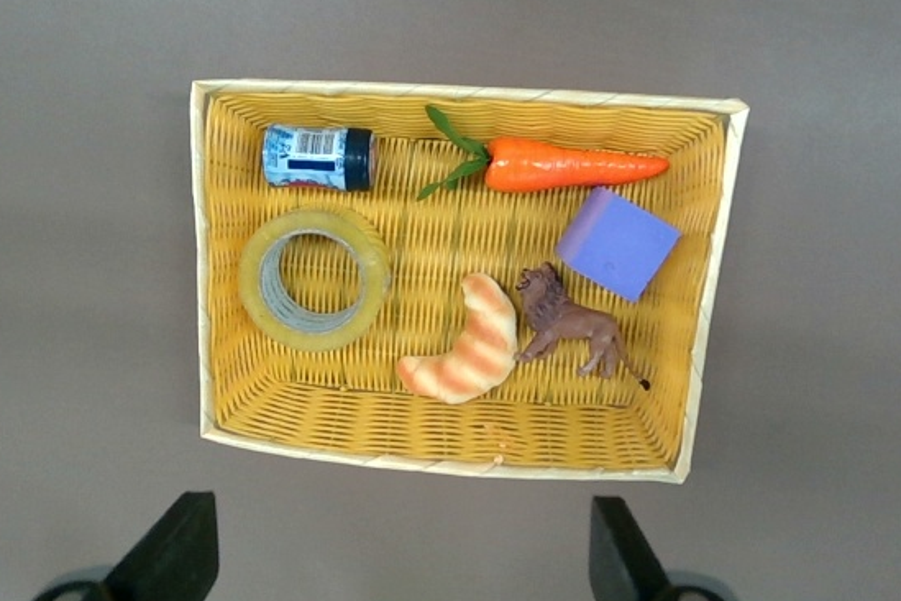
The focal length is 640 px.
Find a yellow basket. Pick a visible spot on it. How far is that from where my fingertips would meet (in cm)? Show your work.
Where the fingertips would meet: at (410, 511), depth ≈ 16.4 cm
Yellow basket: at (552, 424), depth ≈ 53.1 cm
Ahead = object depth - fingertip depth = 53.1 - 16.4 = 36.7 cm
Right of the fingertips ≈ 9.4 cm
Down from the fingertips ≈ 6.1 cm
Total distance = √(ahead² + right² + down²) = √(36.7² + 9.4² + 6.1²) = 38.4 cm
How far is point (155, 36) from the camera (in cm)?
49.7
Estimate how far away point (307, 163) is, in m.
0.461
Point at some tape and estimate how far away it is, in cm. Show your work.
Location: (292, 325)
Edges: (240, 279), (389, 279)
Apparent size = 389 - 240 = 149 px
Physical size ≈ 11.3 cm
Distance from the camera = focal length · physical size / apparent size = 640 · 11.3 / 149 = 48.5 cm
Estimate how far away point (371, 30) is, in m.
0.491
